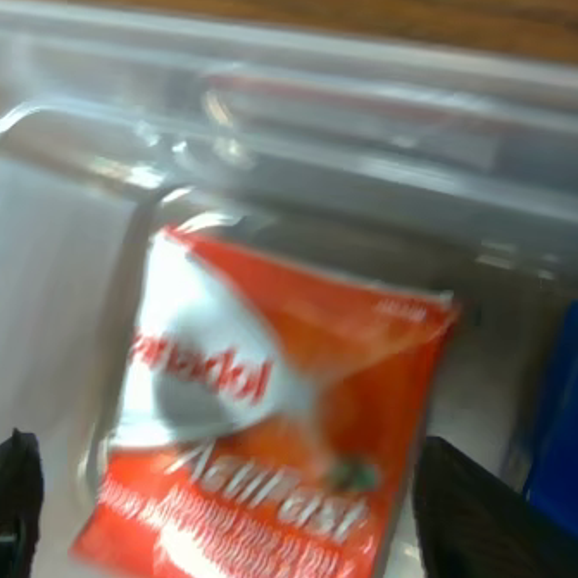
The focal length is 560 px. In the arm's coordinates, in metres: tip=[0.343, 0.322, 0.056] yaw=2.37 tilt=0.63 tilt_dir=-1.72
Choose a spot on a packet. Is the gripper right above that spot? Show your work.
Packet: at (285, 352)
Going straight down, the gripper lands at: (268, 453)
Offset right in the picture ≈ 0.002 m
Offset up in the picture ≈ 0.020 m
Picture right, in the arm's axes = (cos(yaw), sin(yaw)) = (cos(2.37), sin(2.37)) = (-0.717, 0.697)
Picture up, in the arm's axes = (-sin(yaw), cos(yaw)) = (-0.697, -0.717)
Move = offset right * picture right + offset up * picture up = 0.002 * (-0.717, 0.697) + 0.020 * (-0.697, -0.717) = (-0.015, -0.013) m
Target = tip + move = (0.343, 0.322) + (-0.015, -0.013) = (0.328, 0.309) m
Distance to move = sqrt((-0.015)^2 + (-0.013)^2) = 0.01985 m
Lined up (within 0.02 m)? 0.01985 < 0.02, so yes
